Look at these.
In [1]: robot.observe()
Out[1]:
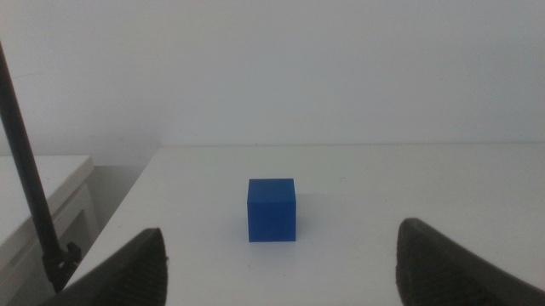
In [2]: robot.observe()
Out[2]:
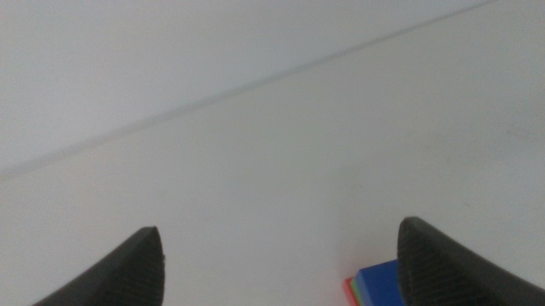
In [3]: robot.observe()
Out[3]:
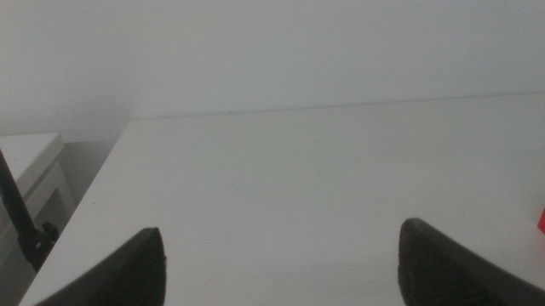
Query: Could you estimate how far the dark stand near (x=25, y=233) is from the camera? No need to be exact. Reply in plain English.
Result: About 47 centimetres.
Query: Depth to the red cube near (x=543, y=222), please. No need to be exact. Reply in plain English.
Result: Around 37 centimetres.
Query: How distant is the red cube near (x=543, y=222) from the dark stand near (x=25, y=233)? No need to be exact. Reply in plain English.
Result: My estimate is 57 centimetres.
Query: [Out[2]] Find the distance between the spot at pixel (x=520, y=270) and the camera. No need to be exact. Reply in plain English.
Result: I'd say 46 centimetres.
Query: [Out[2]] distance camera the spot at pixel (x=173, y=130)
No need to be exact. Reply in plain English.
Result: Roughly 59 centimetres from the viewpoint.
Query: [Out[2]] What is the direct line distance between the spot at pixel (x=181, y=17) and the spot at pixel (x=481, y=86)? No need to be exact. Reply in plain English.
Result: They're about 44 centimetres apart.
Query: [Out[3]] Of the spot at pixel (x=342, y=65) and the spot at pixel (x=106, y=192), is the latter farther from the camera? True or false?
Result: False.
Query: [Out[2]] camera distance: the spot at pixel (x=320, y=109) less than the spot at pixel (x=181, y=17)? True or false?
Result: False.
